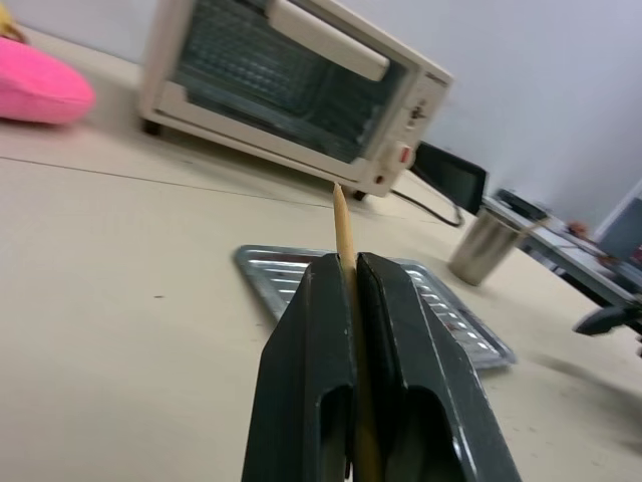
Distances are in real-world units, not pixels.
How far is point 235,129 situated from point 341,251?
33.3 centimetres

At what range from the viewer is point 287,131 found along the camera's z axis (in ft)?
1.43

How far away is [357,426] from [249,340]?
159 mm

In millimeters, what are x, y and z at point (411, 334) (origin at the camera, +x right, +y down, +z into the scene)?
(16, 15, 65)

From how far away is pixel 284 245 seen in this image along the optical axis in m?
0.33

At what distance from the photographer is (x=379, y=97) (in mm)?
440

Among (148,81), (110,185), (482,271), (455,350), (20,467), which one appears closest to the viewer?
(455,350)

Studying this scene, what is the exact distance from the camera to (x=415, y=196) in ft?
2.39

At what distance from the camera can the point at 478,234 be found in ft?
1.53

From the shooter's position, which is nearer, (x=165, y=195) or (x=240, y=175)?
(x=165, y=195)

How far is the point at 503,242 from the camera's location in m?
0.45

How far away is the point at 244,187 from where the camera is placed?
1.298 feet

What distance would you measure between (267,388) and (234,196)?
1.046 feet

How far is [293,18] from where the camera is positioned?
13.48 inches

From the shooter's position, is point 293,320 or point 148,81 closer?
point 293,320

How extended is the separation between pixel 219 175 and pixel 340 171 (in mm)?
148

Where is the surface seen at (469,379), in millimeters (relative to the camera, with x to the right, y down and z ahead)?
(25, 21, 63)
